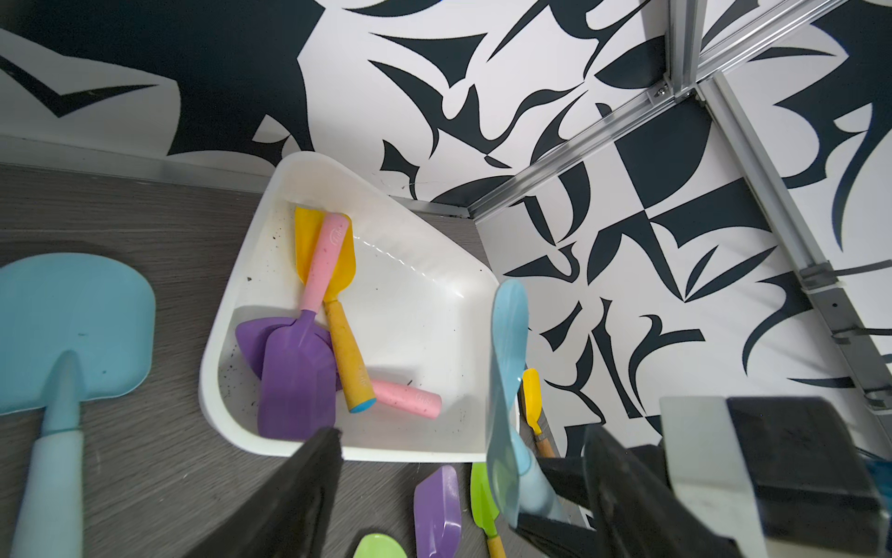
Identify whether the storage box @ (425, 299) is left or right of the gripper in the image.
Left.
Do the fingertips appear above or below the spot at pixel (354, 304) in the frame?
Below.
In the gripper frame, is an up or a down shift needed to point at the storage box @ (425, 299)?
Down.
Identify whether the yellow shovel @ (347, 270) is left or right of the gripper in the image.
Left.
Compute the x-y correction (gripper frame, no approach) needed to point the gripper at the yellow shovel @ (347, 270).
Left: 11.5 cm; down: 6.4 cm.
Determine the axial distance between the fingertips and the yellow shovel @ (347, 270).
23.5 cm.
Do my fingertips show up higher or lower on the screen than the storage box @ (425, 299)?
Lower.
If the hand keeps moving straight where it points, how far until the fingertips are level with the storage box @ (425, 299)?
33.4 cm.
